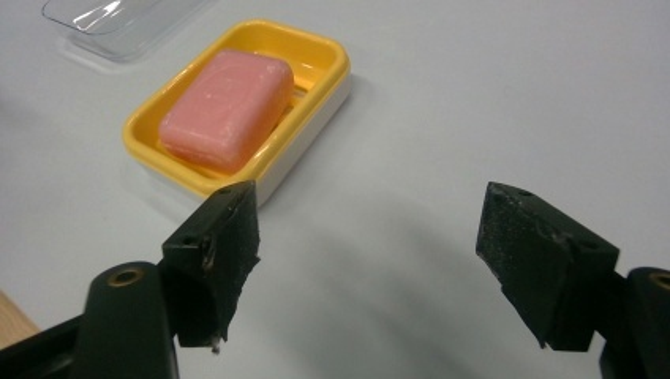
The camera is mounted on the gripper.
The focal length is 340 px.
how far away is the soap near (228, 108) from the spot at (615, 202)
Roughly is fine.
~22 centimeters
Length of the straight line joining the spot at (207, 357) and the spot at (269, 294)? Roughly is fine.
~4 centimeters
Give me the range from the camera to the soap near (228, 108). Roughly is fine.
~19 centimeters
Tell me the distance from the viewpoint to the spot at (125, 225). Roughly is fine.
~20 centimeters
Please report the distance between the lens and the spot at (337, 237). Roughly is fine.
~19 centimeters
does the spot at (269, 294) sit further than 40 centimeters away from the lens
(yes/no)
No
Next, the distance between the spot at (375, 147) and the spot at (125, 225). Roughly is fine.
~16 centimeters
